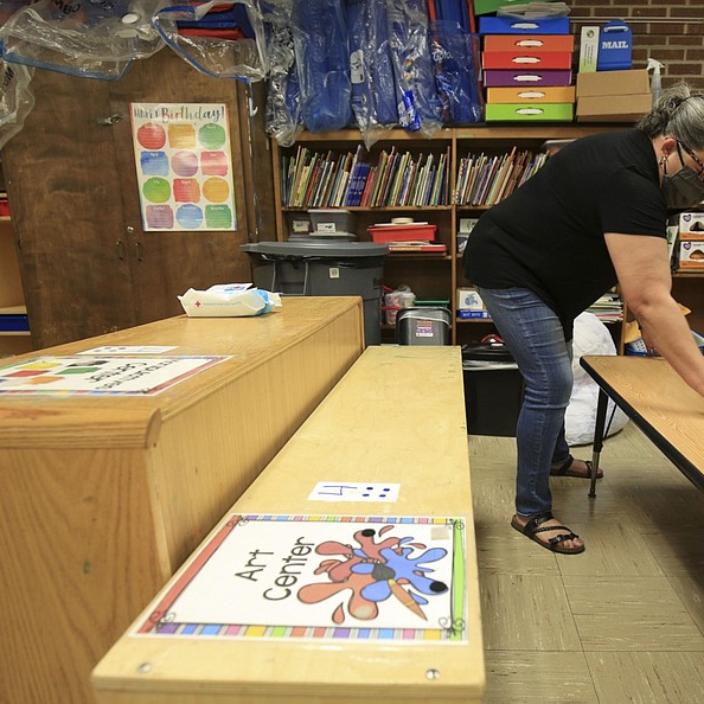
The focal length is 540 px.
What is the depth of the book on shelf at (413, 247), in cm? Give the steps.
Edge pixels: (387, 246), (446, 249)
True size ≈ 31.7 cm
Size in the image = √((446 − 387)² + (249 − 246)²) = 59 px
Distance from the camera = focal length × true size / size in the image = 540 × 31.7 / 59 = 290.1 cm
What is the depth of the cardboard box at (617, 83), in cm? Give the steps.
Edge pixels: (576, 85), (649, 81)
True size ≈ 35.3 cm
Size in the image = √((649 − 576)² + (85 − 81)²) = 73 px
Distance from the camera = focal length × true size / size in the image = 540 × 35.3 / 73 = 261.1 cm
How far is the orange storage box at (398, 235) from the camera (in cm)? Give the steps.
Edge pixels: (368, 233), (436, 233)
True size ≈ 37.2 cm
Size in the image = 436 − 368 = 68 px
Distance from the camera = focal length × true size / size in the image = 540 × 37.2 / 68 = 295.4 cm
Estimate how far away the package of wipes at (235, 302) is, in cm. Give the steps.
Edge pixels: (179, 302), (281, 298)
True size ≈ 27.9 cm
Size in the image = √((281 − 179)² + (302 − 298)²) = 102 px
Distance from the camera = focal length × true size / size in the image = 540 × 27.9 / 102 = 147.7 cm
